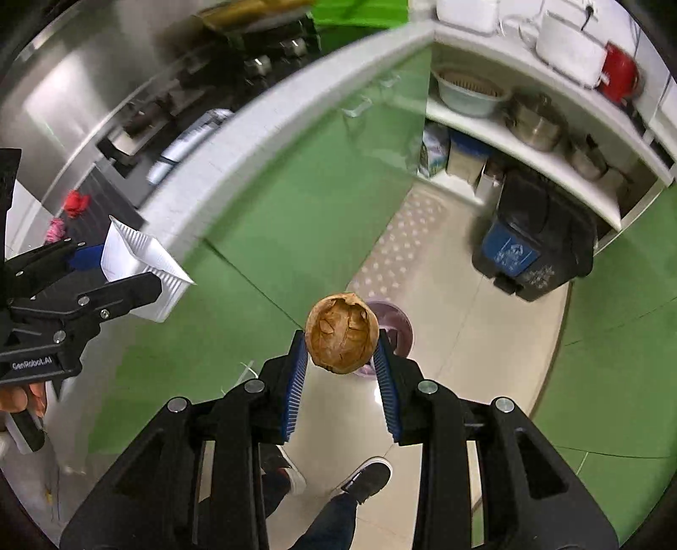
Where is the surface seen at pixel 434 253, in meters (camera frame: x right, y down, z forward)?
(0.409, -0.096, 1.054)

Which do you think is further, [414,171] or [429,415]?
[414,171]

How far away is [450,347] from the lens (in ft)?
2.93

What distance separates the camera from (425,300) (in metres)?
0.98

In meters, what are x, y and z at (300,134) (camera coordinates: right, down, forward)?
(-0.052, -0.198, 0.326)

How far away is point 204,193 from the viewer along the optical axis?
248 millimetres

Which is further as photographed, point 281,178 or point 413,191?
point 413,191

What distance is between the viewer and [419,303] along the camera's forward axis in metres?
0.98

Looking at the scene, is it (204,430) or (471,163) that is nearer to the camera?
(204,430)

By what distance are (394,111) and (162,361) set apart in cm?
71.3

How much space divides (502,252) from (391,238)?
0.48 m

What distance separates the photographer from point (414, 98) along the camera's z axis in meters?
0.62

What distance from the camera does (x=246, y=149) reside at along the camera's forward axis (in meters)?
0.27

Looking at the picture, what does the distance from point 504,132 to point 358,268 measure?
823 mm

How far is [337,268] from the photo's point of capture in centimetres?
78.4

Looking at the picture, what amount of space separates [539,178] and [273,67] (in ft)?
3.13

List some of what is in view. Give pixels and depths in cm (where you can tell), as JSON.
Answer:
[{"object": "pink paper ball", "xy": [54, 231]}, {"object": "red paper ball", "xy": [75, 202]}, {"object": "brown walnut shell", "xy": [342, 332], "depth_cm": 11.0}, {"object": "small purple bucket", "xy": [396, 328]}]

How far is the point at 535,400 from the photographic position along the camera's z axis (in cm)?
74.2
